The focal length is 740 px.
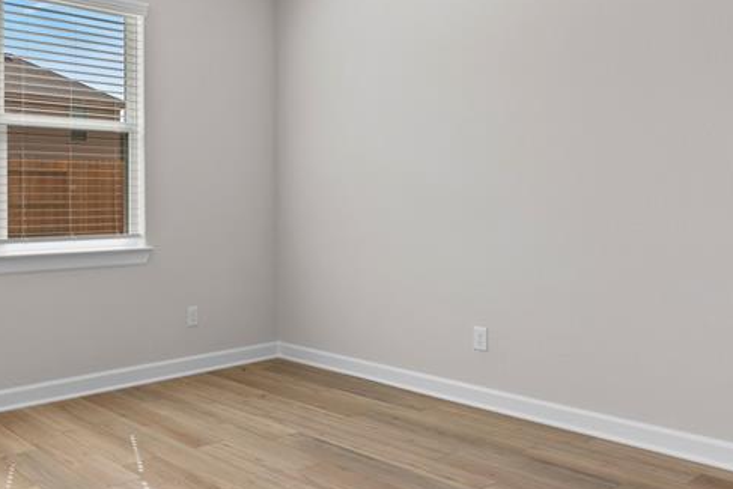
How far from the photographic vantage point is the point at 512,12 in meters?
3.79

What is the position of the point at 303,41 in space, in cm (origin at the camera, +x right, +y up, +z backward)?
(-41, 131, -470)

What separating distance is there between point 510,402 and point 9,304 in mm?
2540

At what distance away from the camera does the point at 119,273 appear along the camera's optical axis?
13.2 feet

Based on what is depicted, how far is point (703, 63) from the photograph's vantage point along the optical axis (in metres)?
3.29

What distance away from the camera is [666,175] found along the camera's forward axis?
3426mm

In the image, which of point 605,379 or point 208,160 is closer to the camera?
point 605,379

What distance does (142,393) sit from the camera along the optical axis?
394 cm

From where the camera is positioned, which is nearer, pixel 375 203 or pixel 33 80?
pixel 33 80

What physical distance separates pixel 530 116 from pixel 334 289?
1584 mm

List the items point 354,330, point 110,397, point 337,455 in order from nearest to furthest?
1. point 337,455
2. point 110,397
3. point 354,330

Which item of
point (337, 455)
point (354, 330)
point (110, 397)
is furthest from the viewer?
point (354, 330)

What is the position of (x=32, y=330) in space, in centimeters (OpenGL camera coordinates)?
(-172, -45, -360)

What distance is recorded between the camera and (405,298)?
14.1ft

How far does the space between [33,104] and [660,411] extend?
326 centimetres

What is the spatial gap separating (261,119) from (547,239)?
199 cm

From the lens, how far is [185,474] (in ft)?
9.36

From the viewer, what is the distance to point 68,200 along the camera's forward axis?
383 centimetres

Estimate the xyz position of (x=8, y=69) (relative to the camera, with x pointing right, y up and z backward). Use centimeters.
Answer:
(-184, 90, -348)

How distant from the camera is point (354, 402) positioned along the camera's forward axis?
3.97 m

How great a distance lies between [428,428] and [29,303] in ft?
6.75

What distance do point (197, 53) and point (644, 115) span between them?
244 centimetres

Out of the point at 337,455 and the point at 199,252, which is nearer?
the point at 337,455
